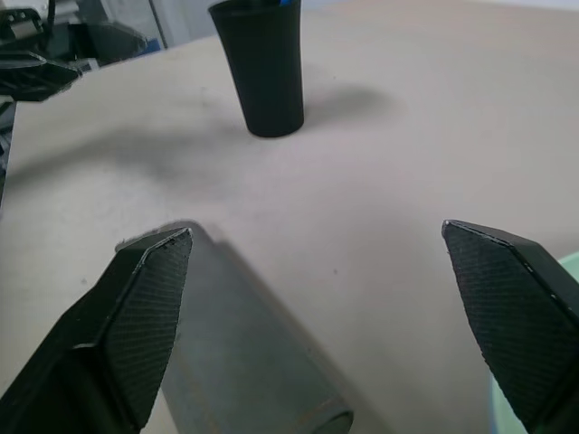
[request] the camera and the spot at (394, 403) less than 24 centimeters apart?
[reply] yes
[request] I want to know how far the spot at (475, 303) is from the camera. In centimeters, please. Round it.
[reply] approx. 9 centimeters
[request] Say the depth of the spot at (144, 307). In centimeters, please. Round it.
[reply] approx. 7 centimeters
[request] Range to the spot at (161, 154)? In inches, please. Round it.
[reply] approx. 14 inches
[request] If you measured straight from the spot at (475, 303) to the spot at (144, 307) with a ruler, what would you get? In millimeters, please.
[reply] approx. 74 millimeters
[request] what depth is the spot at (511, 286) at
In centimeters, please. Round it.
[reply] approx. 7 centimeters
